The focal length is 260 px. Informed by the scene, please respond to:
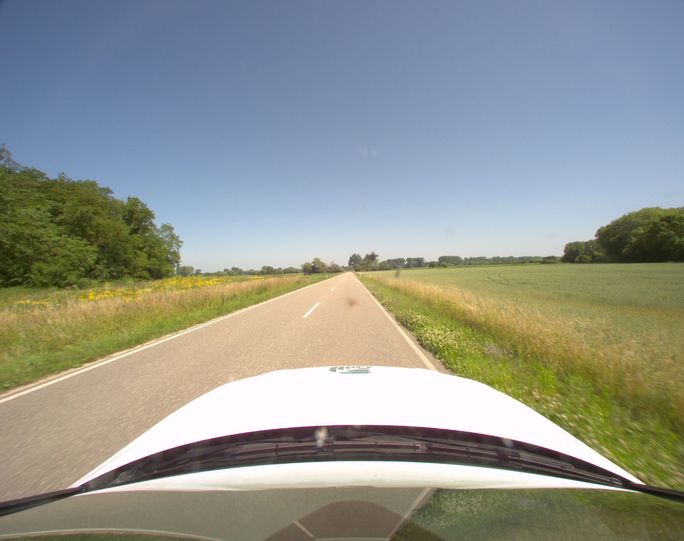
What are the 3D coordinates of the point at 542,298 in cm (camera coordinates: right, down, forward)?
(1155, 171, 1510)

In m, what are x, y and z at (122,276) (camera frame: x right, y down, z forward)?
(-49.92, 1.58, 57.08)

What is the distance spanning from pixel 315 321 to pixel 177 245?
258 ft

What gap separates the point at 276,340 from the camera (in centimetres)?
589

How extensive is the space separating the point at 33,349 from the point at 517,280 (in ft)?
114

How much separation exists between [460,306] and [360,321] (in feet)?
10.3

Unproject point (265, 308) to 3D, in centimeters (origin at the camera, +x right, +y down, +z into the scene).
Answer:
(-352, 168, 1115)

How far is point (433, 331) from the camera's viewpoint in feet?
17.9

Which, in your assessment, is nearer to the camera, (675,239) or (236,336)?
(236,336)

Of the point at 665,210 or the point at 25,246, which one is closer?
the point at 25,246

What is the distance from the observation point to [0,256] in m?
30.1

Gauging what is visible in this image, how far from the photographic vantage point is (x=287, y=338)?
5880 millimetres

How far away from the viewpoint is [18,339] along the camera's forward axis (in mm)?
6278

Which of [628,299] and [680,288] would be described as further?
[680,288]

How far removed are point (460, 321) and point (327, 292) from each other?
12851mm

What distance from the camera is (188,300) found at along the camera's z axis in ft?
38.4

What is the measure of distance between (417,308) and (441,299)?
1685 millimetres

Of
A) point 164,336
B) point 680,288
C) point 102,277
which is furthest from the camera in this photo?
point 102,277

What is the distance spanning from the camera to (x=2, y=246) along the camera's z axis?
93.7ft

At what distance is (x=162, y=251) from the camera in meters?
59.2

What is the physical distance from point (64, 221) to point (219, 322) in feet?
204

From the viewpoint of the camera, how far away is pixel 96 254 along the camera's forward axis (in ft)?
146

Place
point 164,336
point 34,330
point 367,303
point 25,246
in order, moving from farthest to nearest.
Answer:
point 25,246 > point 367,303 > point 34,330 > point 164,336
